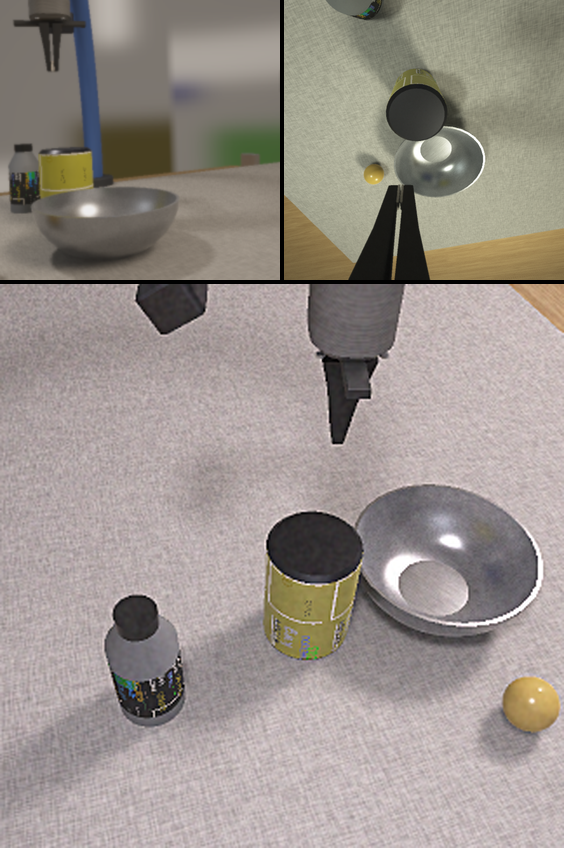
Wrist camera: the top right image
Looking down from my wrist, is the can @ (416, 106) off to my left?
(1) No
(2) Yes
(1)
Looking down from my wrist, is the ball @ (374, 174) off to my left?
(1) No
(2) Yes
(2)
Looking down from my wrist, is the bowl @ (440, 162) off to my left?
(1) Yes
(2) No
(2)
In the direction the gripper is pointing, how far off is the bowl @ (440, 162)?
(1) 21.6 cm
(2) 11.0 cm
(1)
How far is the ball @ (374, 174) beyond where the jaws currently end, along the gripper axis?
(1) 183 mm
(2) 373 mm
(1)
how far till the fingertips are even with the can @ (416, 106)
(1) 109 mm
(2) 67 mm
(1)
